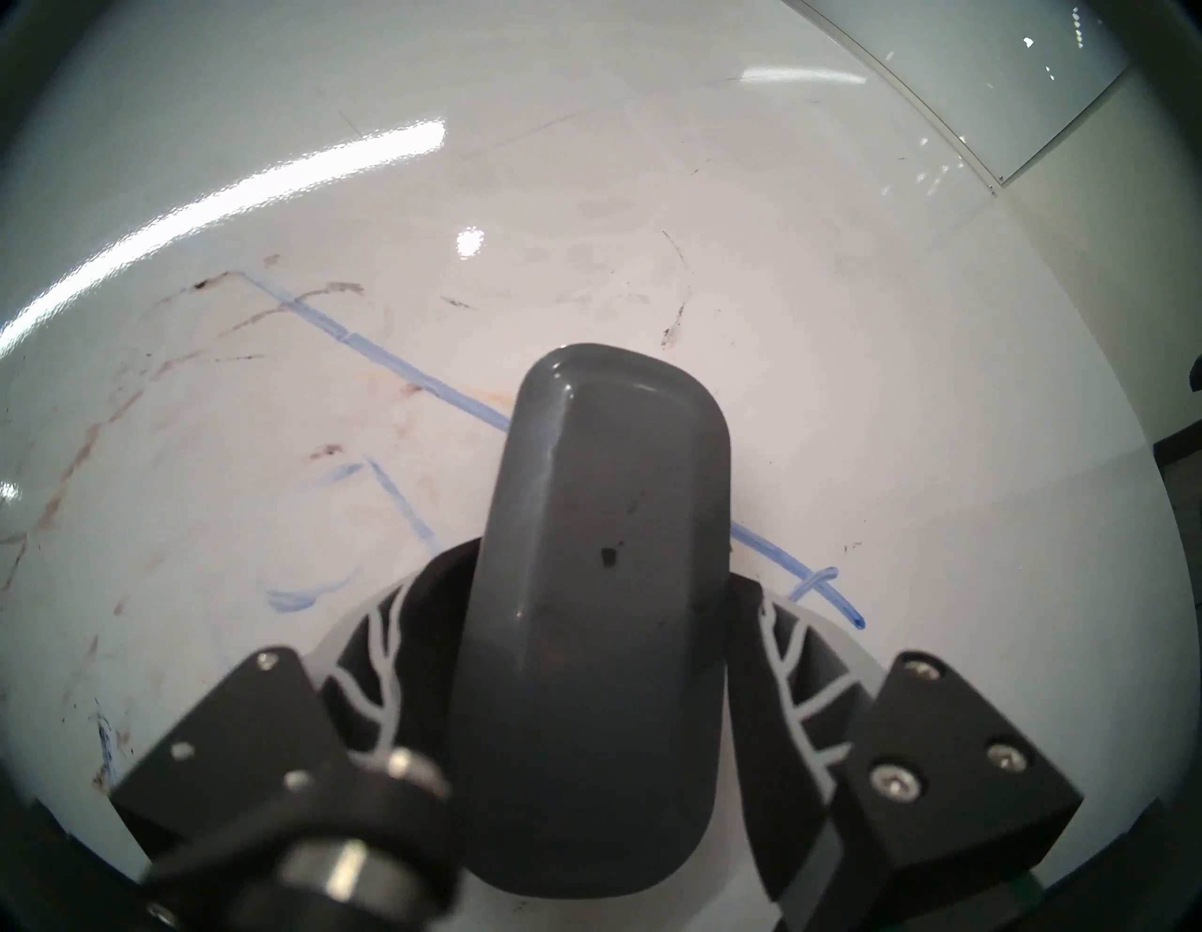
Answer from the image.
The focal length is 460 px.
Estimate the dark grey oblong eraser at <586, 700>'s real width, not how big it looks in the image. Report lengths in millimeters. It's about 55 mm across.
